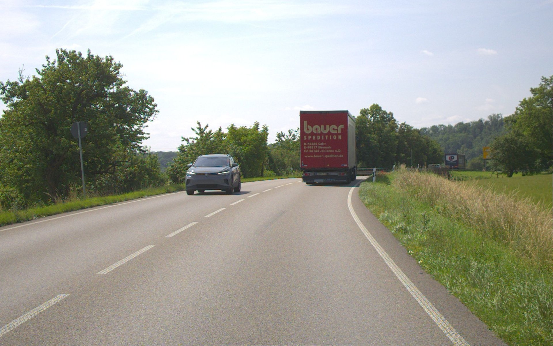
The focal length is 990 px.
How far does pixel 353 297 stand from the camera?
10.6 meters

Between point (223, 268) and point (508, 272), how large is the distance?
12.3 feet

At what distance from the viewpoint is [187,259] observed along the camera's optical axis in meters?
14.3

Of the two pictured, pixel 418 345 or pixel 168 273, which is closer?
pixel 418 345

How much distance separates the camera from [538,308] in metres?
9.42

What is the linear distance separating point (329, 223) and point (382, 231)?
7.01 ft

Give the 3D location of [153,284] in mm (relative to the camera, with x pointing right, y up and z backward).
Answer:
(-1426, -1340, -11580)

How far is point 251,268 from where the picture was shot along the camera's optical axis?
1313cm

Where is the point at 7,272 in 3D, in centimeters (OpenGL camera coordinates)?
(-343, -132, -1268)

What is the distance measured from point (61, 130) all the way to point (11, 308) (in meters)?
37.1

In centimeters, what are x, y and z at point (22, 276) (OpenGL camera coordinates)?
(-315, -132, -1230)

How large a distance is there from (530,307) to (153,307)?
3.67 metres

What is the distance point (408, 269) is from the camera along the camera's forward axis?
13.3 m

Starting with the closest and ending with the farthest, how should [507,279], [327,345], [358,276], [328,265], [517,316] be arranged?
[327,345]
[517,316]
[507,279]
[358,276]
[328,265]

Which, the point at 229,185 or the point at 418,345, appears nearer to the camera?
the point at 418,345

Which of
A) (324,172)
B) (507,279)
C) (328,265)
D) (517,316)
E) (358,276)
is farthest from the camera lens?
(324,172)

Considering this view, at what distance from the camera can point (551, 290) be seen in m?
9.52

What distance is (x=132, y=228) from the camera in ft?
66.2

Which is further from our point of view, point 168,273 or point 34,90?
point 34,90

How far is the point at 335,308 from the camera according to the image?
9.80 m

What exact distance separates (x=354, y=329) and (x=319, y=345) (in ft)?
2.50

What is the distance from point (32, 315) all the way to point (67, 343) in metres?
1.49

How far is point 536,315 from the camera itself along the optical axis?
924 cm
